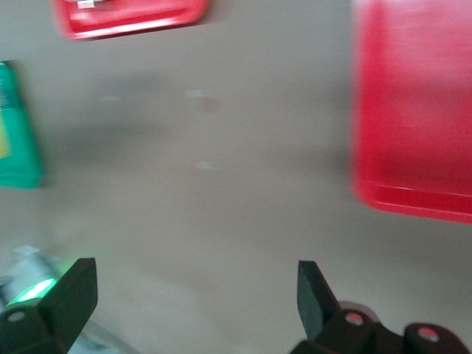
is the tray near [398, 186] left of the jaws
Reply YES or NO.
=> NO
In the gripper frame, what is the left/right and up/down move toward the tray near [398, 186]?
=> 254 mm to the right, 35 mm down
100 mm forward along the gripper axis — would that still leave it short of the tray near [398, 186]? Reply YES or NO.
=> YES
